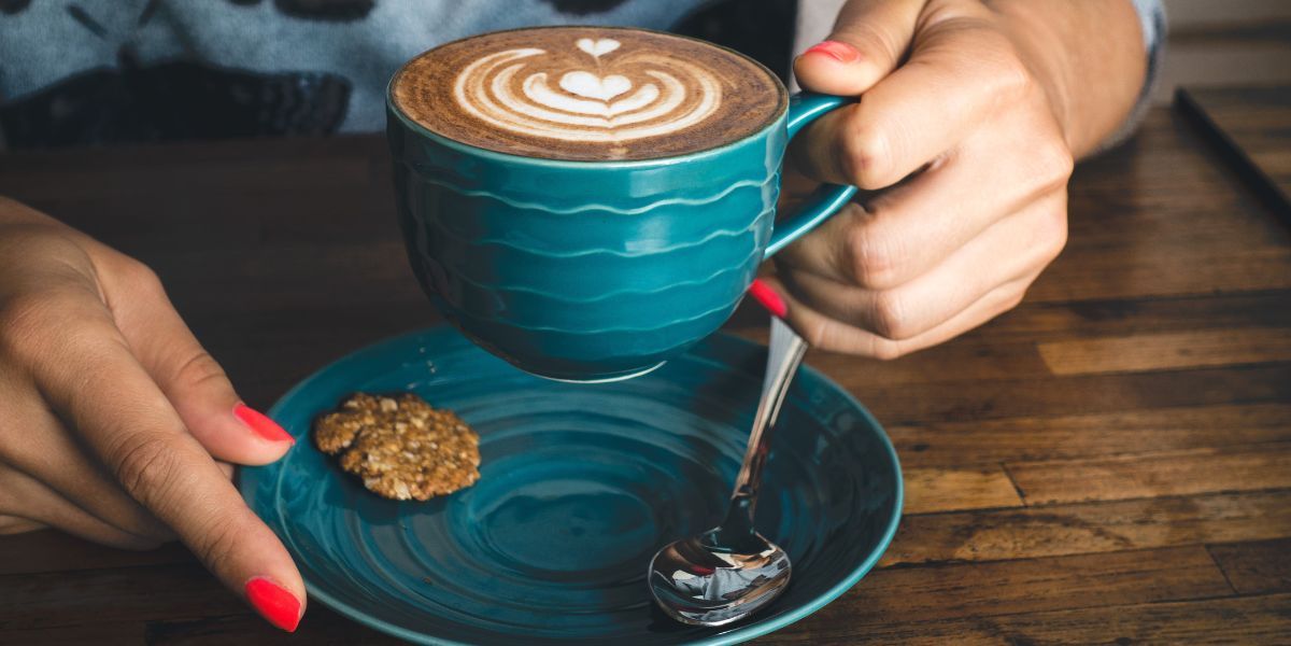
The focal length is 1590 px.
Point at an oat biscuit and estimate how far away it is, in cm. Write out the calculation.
Pixel: (400, 446)
Edge pixels: (315, 424), (478, 465)
Apparent span = √((478 − 315)² + (465 − 424)²) = 168 px
Real span ≈ 4.6 cm
Distance = focal length × real span / apparent span = 1590 × 4.6 / 168 = 43.5 cm
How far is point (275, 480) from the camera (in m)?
0.419
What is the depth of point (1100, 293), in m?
0.550
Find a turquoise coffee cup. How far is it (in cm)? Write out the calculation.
Pixel: (596, 243)
Edge pixels: (411, 254), (852, 193)
Apparent span = √((852 − 411)² + (254 − 193)²) = 445 px
Real span ≈ 10.4 cm
Distance = focal length × real span / apparent span = 1590 × 10.4 / 445 = 37.2 cm
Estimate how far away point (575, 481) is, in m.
0.440
